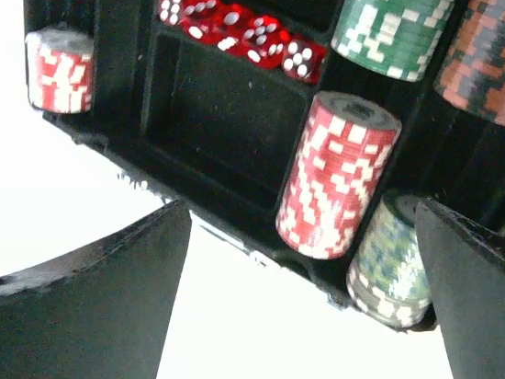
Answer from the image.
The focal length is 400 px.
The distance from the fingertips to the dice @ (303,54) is 6.9cm.
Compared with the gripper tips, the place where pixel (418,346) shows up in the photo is lower.
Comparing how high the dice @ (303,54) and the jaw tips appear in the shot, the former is higher.
